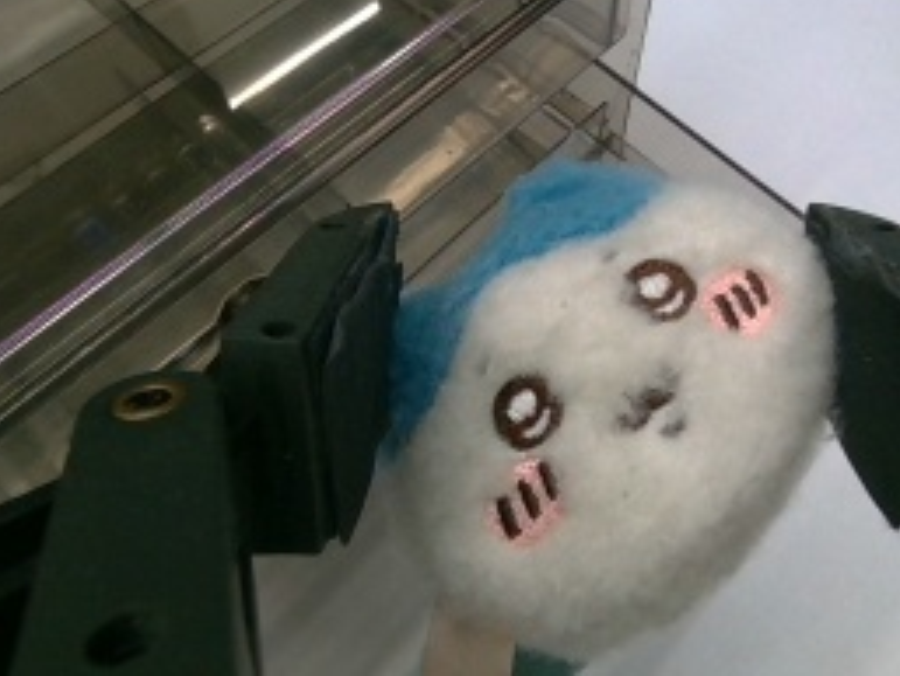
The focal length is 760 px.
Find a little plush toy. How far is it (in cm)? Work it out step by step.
Position in the image: (614, 369)
Endpoints: (398, 364), (802, 465)
Apparent size = sqrt((802 - 398)^2 + (465 - 364)^2) = 416 px
Actual size ≈ 4.5 cm
Depth = focal length * actual size / apparent size = 760 * 4.5 / 416 = 8.2 cm
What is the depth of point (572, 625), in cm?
7.2
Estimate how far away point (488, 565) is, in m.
0.073
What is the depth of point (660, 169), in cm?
17.7
